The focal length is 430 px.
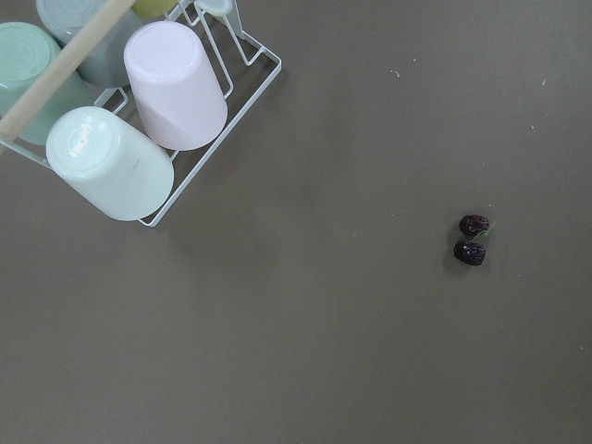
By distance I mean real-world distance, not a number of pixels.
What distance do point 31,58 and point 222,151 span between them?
0.194m

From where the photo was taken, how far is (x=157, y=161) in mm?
348

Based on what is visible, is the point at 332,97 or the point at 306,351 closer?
the point at 306,351

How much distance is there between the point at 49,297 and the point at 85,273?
4.3 centimetres

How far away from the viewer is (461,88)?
47.5 centimetres

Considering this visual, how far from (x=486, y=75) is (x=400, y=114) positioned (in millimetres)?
107

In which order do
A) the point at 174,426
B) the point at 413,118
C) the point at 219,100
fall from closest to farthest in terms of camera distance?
the point at 219,100 → the point at 174,426 → the point at 413,118

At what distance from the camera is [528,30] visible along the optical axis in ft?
1.590

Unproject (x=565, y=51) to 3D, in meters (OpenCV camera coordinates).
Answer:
(0.303, -0.195, 0.482)

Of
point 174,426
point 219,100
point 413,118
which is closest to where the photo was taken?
point 219,100

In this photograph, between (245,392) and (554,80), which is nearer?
(245,392)

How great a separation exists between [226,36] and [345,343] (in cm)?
35.7

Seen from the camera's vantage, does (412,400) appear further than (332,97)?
No

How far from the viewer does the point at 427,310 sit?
1.458 feet

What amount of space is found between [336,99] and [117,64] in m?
0.224

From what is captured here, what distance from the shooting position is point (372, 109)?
1.545 ft

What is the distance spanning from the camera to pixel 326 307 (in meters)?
0.444

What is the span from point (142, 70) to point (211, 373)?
291mm

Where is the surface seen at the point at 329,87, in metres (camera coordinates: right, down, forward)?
(0.037, -0.151, 0.474)

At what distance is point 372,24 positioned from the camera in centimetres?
48.3

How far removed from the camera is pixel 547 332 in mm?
443

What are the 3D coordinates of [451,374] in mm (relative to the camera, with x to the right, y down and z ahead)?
(158, 152, 437)

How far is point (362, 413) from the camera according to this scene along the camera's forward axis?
431mm
